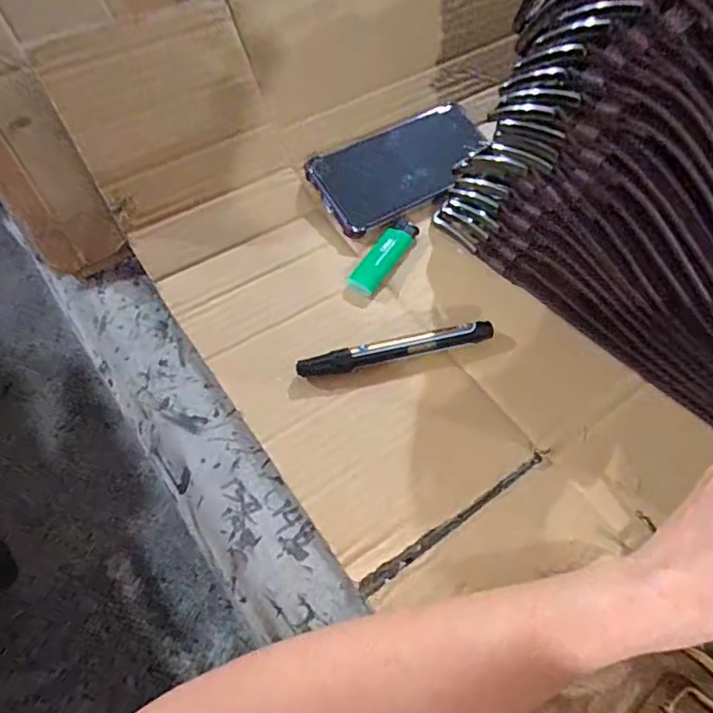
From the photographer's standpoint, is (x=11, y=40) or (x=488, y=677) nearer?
(x=488, y=677)

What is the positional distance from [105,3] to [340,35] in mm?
184

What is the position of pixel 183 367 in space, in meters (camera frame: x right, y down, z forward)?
(-0.122, 0.008, 0.372)

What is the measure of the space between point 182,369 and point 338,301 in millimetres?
123

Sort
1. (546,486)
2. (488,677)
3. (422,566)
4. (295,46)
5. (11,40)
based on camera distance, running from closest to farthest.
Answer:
(488,677), (422,566), (546,486), (11,40), (295,46)

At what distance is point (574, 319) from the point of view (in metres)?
0.400

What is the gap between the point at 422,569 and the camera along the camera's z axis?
296 mm

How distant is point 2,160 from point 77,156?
0.048 m

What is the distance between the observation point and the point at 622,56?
29.6 centimetres

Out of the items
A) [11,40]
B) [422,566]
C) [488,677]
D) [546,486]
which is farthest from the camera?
[11,40]

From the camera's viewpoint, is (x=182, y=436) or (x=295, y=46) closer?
(x=182, y=436)

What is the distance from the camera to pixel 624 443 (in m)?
0.353

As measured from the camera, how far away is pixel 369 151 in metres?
0.451

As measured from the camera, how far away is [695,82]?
0.286 metres

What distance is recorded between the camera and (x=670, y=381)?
371mm

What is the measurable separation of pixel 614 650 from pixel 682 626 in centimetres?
2.9

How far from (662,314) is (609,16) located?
0.185m

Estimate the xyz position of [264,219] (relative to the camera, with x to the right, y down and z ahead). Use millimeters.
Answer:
(-75, -111, 431)

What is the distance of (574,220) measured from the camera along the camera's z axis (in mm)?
359

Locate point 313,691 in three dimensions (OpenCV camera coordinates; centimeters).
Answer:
(-1.7, 13.6, 21.4)

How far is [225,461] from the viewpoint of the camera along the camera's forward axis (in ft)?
1.092

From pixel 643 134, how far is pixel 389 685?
32.0 cm

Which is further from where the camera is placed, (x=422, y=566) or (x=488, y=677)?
(x=422, y=566)
